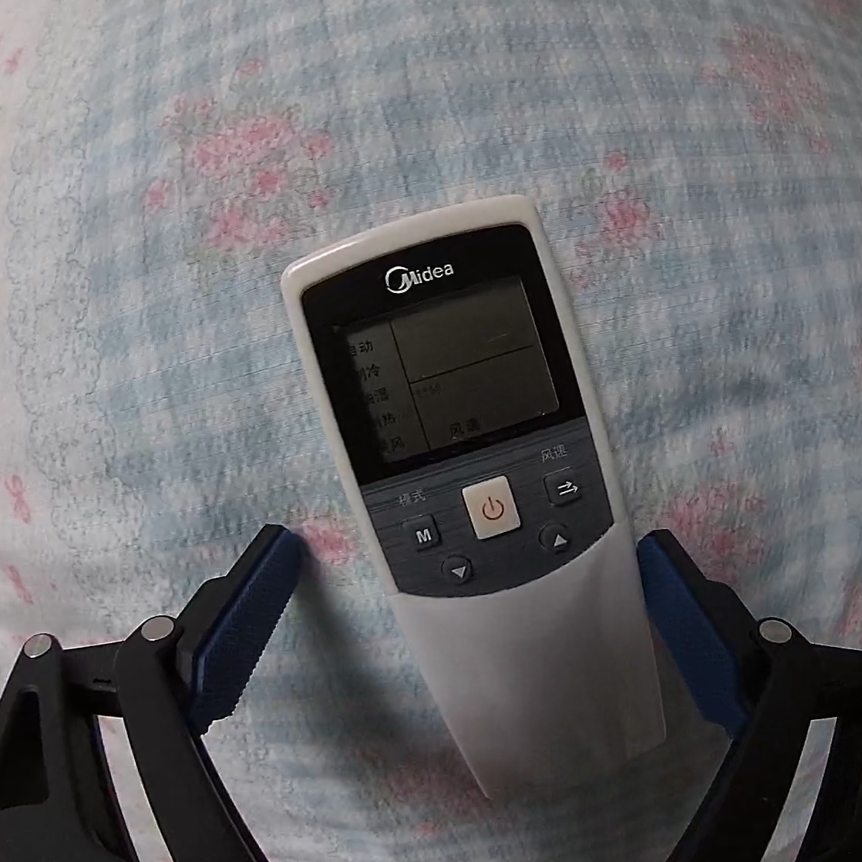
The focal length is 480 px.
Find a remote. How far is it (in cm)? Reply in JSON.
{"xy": [469, 473], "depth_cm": 9.3}
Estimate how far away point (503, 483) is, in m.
0.093
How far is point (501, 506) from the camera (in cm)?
9.3
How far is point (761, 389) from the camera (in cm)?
10.9
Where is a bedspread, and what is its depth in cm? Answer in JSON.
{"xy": [82, 281], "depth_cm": 9.5}
